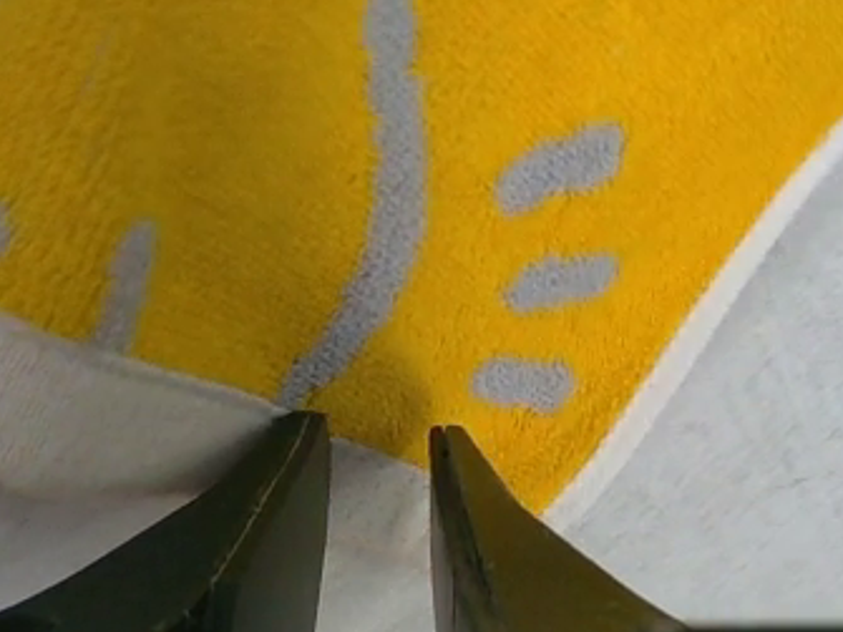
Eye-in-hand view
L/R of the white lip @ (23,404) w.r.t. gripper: Left.
